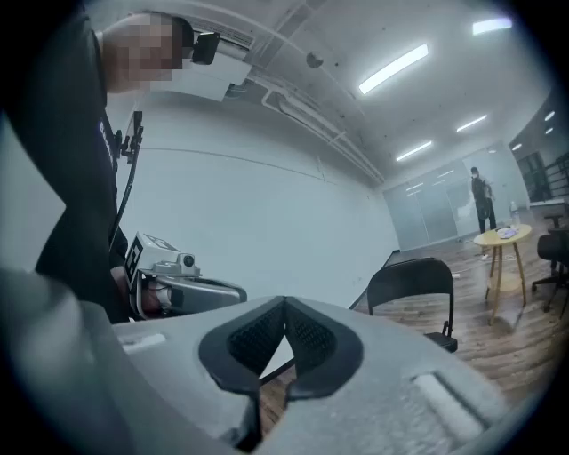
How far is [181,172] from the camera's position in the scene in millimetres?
866

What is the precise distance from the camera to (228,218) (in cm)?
102.9

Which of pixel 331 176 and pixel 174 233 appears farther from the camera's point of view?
pixel 331 176

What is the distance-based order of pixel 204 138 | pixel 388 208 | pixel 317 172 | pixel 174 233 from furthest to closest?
1. pixel 388 208
2. pixel 317 172
3. pixel 204 138
4. pixel 174 233

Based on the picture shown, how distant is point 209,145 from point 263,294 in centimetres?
145.2

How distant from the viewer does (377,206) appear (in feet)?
12.377

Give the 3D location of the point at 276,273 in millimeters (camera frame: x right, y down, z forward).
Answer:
(-87, 399, 1147)

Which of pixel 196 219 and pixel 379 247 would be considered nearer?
pixel 196 219

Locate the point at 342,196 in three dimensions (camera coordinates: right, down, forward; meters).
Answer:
(1.038, -0.583, 2.345)

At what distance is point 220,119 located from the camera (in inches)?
47.29

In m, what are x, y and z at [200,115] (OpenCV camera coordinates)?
(-0.947, -1.235, 1.059)

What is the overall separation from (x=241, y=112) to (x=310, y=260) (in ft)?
6.911

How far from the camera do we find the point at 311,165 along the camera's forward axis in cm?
200.1

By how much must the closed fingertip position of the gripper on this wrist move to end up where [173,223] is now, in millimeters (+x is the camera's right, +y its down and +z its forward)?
(-767, -85, 652)

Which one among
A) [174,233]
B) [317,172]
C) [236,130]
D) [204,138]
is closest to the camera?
[174,233]

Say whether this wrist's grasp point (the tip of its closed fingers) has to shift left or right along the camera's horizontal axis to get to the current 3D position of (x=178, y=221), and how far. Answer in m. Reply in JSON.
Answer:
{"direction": "left", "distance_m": 0.746}

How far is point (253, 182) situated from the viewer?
1.264 m

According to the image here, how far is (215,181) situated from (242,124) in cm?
94.9

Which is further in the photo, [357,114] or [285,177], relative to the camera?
[357,114]

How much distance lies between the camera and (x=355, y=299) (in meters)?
1.766

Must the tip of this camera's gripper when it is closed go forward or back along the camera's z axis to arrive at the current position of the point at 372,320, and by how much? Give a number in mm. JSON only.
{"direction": "back", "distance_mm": 45}

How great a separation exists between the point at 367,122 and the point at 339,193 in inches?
88.51

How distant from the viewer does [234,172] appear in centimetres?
116.3

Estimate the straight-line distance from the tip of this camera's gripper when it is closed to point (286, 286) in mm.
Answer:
1158

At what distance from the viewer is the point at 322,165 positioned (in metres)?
2.215

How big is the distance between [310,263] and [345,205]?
4.734ft

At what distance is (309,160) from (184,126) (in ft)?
5.767
